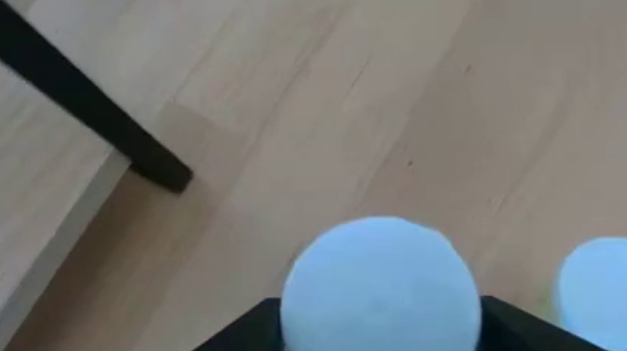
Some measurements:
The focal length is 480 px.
what in-plane offset gets the end effector aligned with the white cap at column 617, row 289 in the wrist cam view
Answer in a sentence.
Along its own axes, the gripper should go toward the white cap at column 617, row 289 by 2.0 inches right and 0.3 inches up.

What's the distance from my viewpoint to the white cap at column 617, row 289? Answer in a sentence.
The white cap at column 617, row 289 appears at a camera distance of 4.2 inches.

